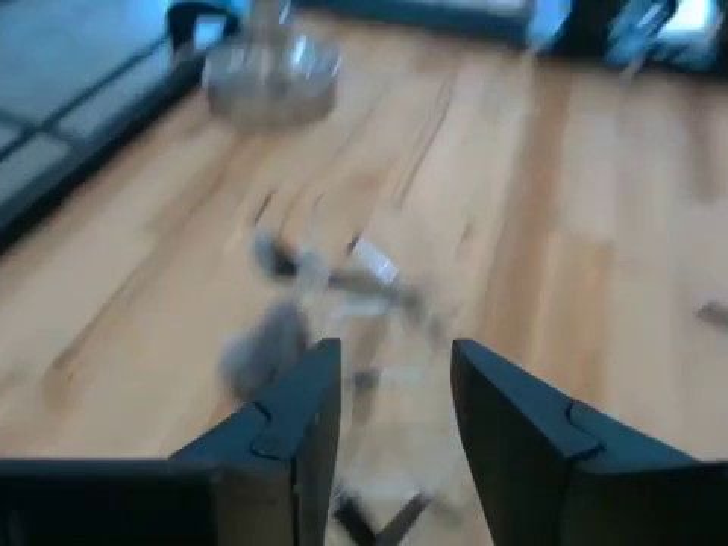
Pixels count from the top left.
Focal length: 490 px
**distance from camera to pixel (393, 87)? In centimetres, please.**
roughly 50.2 centimetres

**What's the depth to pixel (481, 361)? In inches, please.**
roughly 3.6 inches

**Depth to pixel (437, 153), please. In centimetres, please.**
roughly 42.9 centimetres

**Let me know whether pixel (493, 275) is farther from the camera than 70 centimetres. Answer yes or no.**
no

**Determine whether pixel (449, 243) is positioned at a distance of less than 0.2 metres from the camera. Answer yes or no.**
no

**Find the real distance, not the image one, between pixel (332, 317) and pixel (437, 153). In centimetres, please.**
roughly 19.5 centimetres

